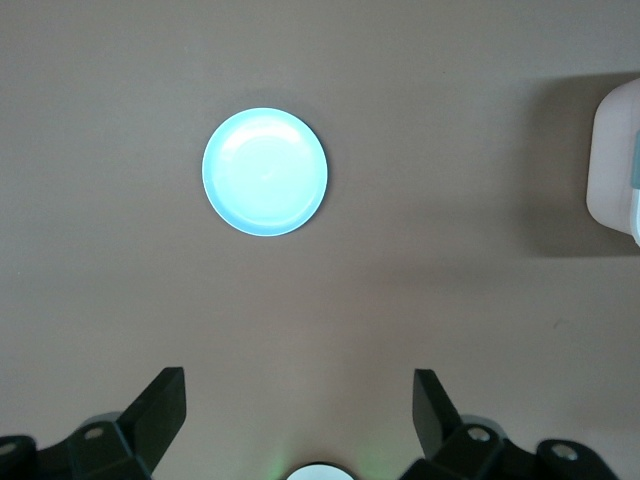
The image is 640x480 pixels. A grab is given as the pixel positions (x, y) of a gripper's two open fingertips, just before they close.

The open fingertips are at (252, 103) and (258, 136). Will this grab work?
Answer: Yes

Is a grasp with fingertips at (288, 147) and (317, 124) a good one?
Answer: Yes

